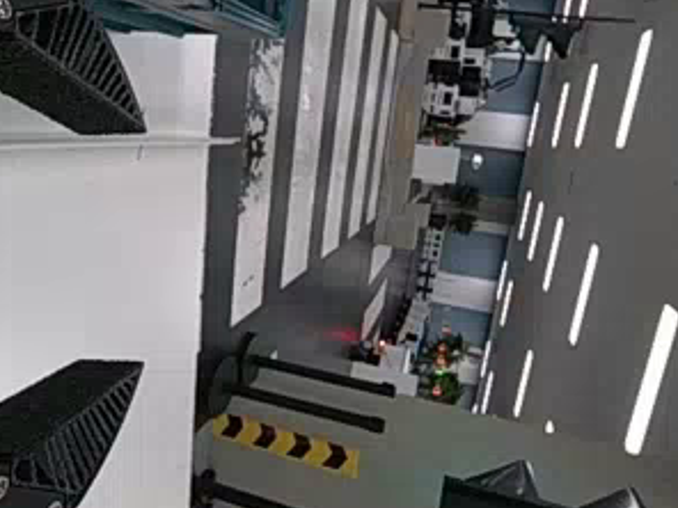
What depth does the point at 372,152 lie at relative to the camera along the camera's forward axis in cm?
549.3

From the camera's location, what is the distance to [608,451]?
2825 mm

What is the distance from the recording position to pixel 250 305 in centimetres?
286.0

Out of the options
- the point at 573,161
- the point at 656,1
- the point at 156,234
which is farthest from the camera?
the point at 573,161

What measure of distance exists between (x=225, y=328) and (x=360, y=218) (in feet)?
10.277

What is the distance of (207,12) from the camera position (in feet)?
0.998

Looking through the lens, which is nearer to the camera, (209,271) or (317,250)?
(209,271)

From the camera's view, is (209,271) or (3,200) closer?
(3,200)

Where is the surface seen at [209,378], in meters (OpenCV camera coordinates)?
(-0.664, 0.637, 2.512)

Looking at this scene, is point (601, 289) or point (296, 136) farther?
point (601, 289)

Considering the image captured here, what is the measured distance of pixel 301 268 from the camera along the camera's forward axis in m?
3.674

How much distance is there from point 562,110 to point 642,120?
15.674 ft

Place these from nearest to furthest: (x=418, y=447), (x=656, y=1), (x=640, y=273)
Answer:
1. (x=418, y=447)
2. (x=640, y=273)
3. (x=656, y=1)

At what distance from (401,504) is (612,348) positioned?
334.2 cm

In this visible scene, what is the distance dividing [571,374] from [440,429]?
3.868 m

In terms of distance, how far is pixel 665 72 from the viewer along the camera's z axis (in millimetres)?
4750

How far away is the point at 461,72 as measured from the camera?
877.5 centimetres

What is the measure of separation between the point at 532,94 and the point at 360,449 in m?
12.584

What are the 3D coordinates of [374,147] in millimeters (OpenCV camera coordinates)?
(384, -1187, 5538)

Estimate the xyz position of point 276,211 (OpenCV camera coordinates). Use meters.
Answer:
(-0.384, -0.256, 2.979)

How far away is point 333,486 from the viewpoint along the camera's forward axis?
247.5 cm

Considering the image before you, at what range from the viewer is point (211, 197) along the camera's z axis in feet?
7.205

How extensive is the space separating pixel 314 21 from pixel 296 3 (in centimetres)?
36.5
